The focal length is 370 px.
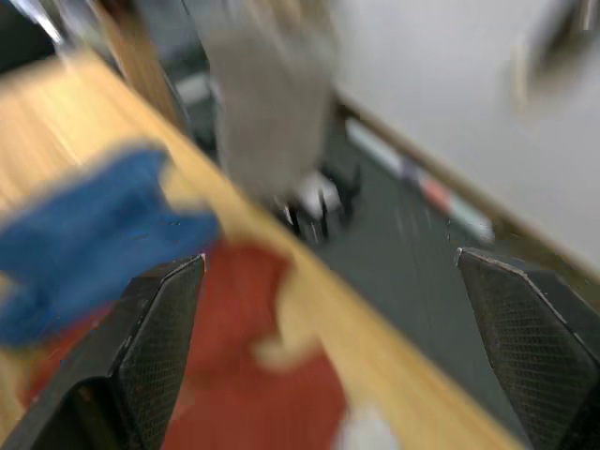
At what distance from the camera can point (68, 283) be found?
0.290 m

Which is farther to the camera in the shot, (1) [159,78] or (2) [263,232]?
(1) [159,78]

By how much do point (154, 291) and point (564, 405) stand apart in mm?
78

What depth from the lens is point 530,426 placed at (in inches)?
2.87

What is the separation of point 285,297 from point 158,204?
15.1 centimetres

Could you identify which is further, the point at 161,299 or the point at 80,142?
the point at 80,142

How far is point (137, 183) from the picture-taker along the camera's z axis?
353mm

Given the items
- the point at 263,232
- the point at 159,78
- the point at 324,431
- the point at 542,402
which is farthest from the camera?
the point at 159,78

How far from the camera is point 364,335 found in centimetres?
27.3

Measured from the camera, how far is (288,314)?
0.936ft

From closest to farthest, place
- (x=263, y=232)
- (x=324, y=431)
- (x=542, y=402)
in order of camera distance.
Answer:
(x=542, y=402), (x=324, y=431), (x=263, y=232)

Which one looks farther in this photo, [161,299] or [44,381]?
[44,381]

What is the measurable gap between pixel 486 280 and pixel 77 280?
30.4 cm

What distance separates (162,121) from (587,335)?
45.6cm

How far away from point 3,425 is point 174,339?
0.871 ft

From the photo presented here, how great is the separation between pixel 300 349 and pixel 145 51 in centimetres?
39.8

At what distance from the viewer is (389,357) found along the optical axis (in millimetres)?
262

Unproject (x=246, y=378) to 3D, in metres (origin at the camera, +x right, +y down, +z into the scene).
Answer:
(-0.038, 0.109, 0.254)

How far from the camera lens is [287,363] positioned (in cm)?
26.1

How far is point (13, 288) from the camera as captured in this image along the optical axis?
0.301m

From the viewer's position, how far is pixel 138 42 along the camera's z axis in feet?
1.420

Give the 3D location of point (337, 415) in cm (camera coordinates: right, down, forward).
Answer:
(2.4, 12.6, 23.7)

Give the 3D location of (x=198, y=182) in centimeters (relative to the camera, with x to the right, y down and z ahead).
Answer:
(-10.3, -4.1, 36.8)
